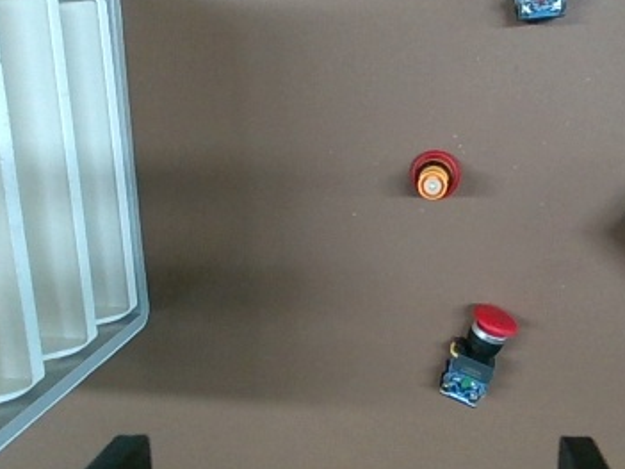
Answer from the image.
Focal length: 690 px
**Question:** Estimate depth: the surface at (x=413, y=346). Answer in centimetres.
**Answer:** 57.7 centimetres from the camera.

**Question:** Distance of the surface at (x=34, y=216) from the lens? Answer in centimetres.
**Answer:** Close to 48.4 centimetres.

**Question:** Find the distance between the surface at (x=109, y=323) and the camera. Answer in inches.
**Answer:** Somewhere near 22.5 inches.

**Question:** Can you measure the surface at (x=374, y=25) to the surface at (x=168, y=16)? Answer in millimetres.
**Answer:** I get 160 millimetres.

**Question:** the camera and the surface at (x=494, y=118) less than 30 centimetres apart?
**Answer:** No.

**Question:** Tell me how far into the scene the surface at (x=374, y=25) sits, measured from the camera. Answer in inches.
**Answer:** 20.2 inches, roughly.

